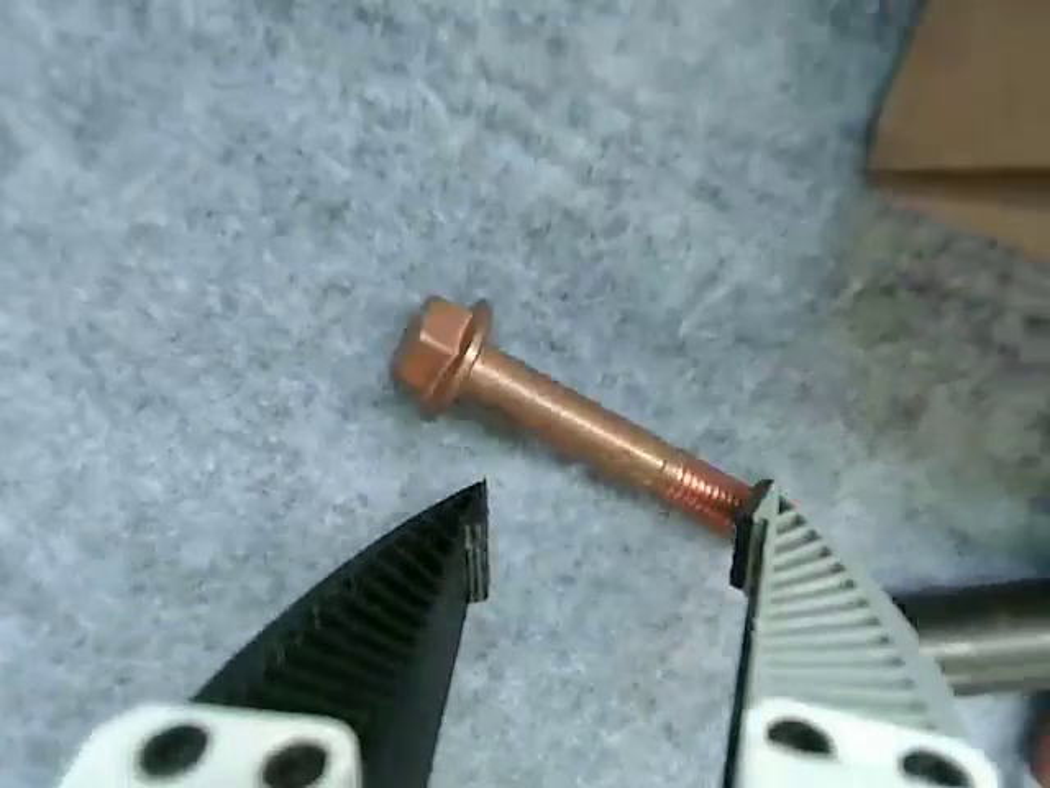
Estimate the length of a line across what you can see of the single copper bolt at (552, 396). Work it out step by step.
True size ≈ 5.3 cm
Opposite edges: (402, 333), (708, 463)
Size in pixels = √((708 - 402)² + (463 - 333)²) = 332 px
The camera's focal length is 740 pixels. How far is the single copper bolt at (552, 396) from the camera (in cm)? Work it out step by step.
Distance = focal length · true size / size in pixels = 740 · 5.3 / 332 = 11.8 cm
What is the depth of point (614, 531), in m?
0.125
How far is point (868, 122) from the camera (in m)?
0.105
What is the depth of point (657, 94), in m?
0.103
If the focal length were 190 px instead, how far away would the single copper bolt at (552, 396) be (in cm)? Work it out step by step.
Distance = focal length · true size / size in pixels = 190 · 5.3 / 332 = 3.0 cm
